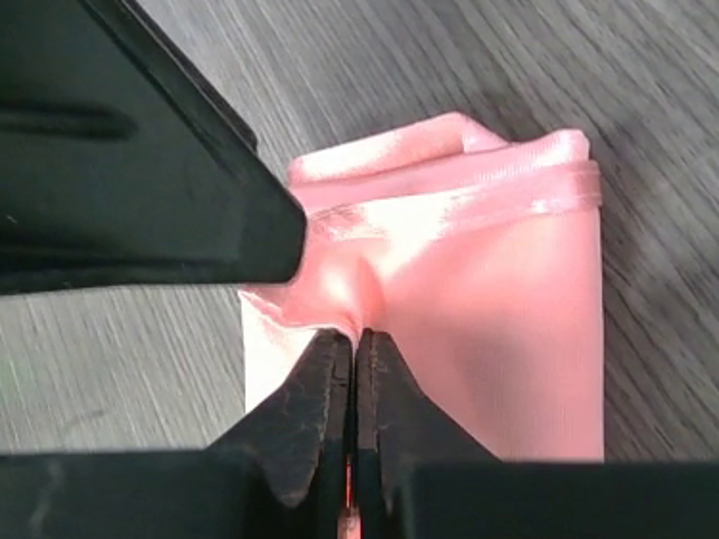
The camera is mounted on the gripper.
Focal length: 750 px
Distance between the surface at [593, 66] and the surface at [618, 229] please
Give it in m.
About 0.033 metres, straight-line.
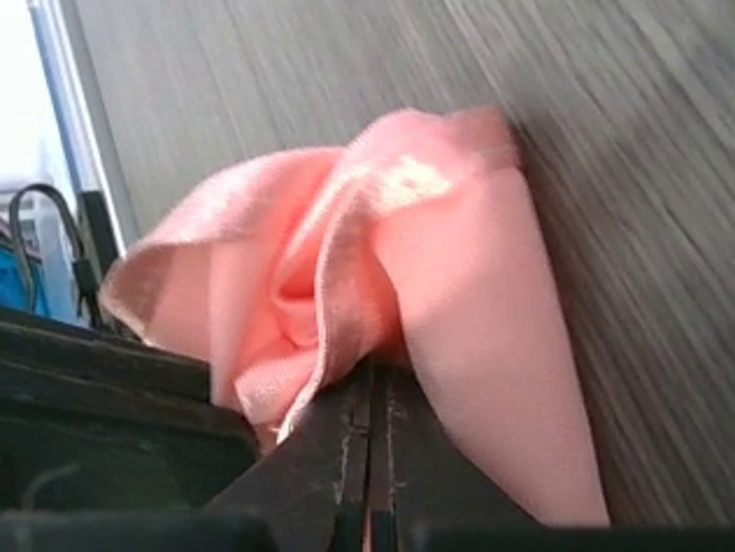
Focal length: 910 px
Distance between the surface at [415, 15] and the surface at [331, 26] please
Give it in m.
About 0.034 metres, straight-line.
